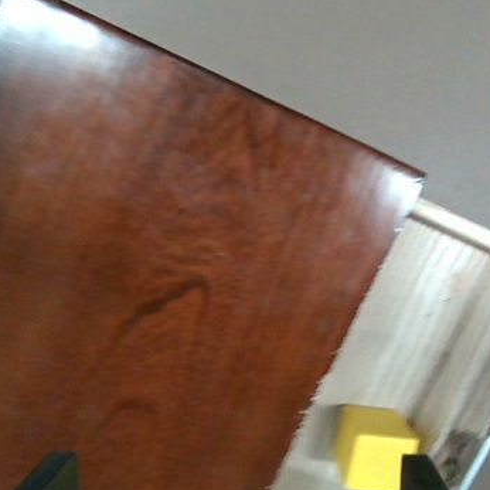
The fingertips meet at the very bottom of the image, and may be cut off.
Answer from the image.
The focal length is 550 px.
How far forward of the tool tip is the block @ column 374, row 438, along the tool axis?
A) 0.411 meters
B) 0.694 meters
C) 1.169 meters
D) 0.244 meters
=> D
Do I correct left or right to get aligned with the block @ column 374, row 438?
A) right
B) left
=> A
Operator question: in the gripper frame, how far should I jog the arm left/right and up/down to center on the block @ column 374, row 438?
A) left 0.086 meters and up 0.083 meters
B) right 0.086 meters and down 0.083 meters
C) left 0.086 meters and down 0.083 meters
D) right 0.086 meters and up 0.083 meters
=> B
